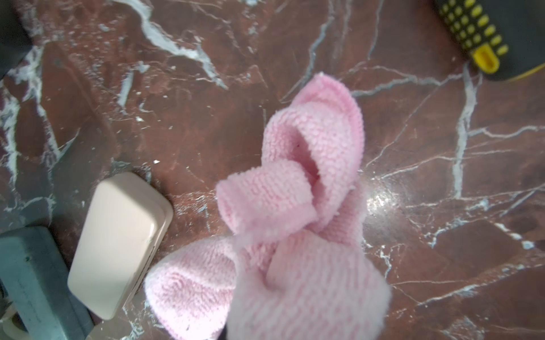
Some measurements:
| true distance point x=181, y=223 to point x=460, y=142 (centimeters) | 24.3 |
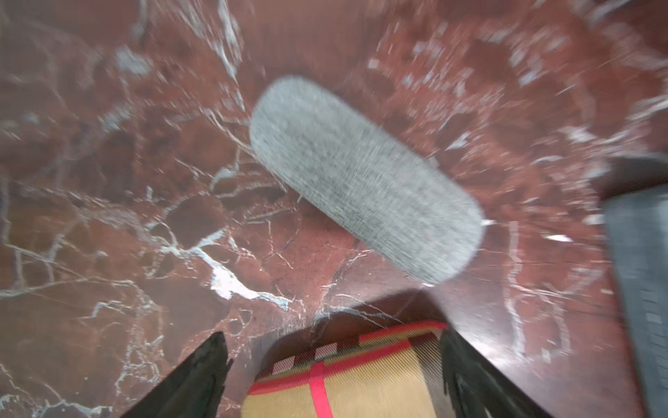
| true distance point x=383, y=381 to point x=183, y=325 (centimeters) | 16.2 |
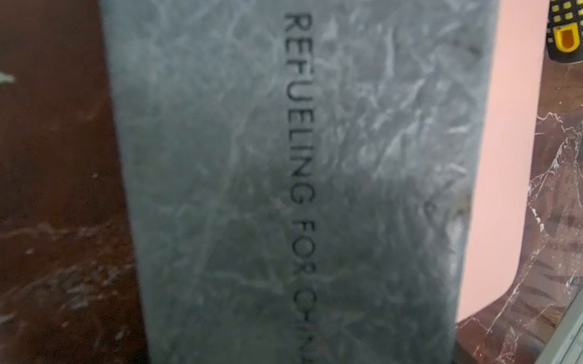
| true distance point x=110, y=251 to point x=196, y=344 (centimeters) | 3.6 |
